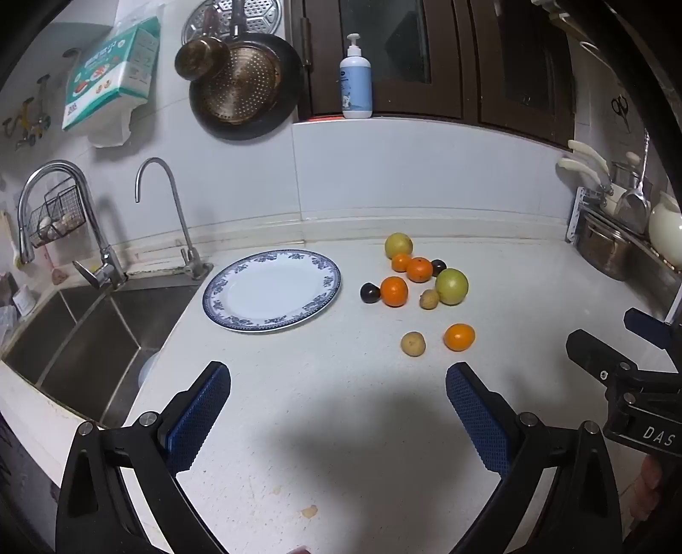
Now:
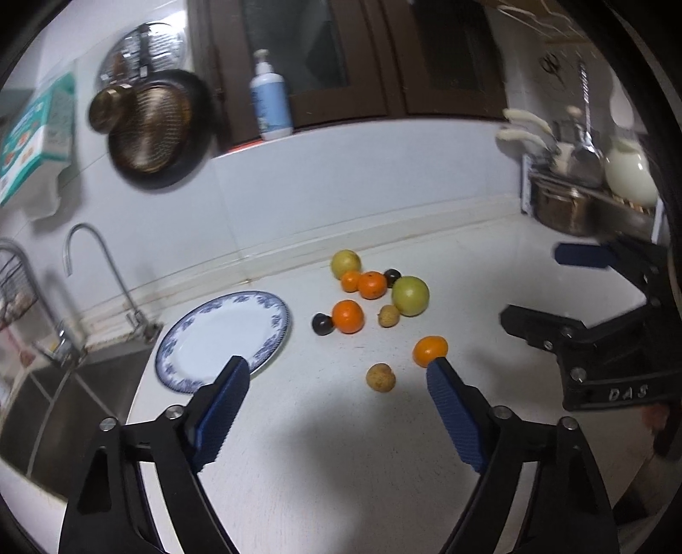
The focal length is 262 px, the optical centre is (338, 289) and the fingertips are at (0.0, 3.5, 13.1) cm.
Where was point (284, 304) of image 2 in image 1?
[337, 269]
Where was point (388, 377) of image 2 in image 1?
[419, 343]
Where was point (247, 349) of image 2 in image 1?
[296, 301]
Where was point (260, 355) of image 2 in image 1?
[308, 308]
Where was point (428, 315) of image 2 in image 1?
[464, 307]
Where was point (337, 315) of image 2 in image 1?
[385, 288]
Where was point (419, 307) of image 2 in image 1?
[457, 298]
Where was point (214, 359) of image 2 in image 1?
[262, 304]
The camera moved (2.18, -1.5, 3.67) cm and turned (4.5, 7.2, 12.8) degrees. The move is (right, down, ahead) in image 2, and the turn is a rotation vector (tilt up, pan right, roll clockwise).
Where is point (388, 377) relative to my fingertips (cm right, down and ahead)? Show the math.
Match in image 1: (419, 343)
Lens distortion: too large to triangulate
Depth by eye ≈ 22.7 cm
Right of the camera ≈ 4.6 cm
Down from the camera ≈ 8.0 cm
Offset = (right, down, depth) − fingertips = (4.6, 8.0, 22.7) − (0.0, 3.5, 13.1) = (4.6, 4.5, 9.6) cm
Between the fingers? no
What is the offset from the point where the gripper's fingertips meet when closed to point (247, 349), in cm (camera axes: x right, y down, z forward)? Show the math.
Match in image 1: (296, 301)
Lens distortion: too large to triangulate
Depth by eye ≈ 31.6 cm
Right of the camera ≈ -11.7 cm
Down from the camera ≈ 7.7 cm
Offset = (right, down, depth) − fingertips = (-11.7, 7.7, 31.6) − (0.0, 3.5, 13.1) = (-11.7, 4.2, 18.5) cm
Between the fingers? no
